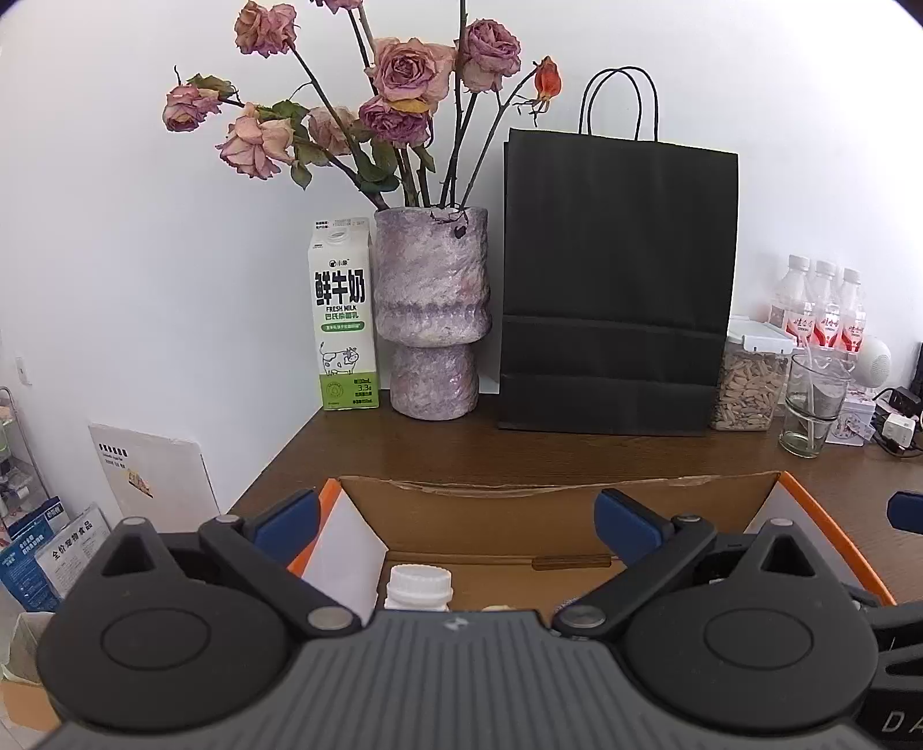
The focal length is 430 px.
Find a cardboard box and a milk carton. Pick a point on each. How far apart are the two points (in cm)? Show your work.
Cardboard box: at (554, 508), depth ≈ 26.9 cm
Milk carton: at (344, 315), depth ≈ 48.6 cm
Offset in the image plane ≈ 25.4 cm
Depth offset = 48.6 - 26.9 = 21.7 cm
Total distance = √(offset in the image plane² + depth offset²) = √(25.4² + 21.7²) = 33.4 cm
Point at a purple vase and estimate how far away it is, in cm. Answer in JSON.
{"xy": [430, 323], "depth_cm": 44.5}
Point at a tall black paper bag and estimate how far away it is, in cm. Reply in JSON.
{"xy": [618, 283], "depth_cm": 41.9}
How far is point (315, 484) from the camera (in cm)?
38.3
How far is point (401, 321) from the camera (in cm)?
45.1
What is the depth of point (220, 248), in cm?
57.6
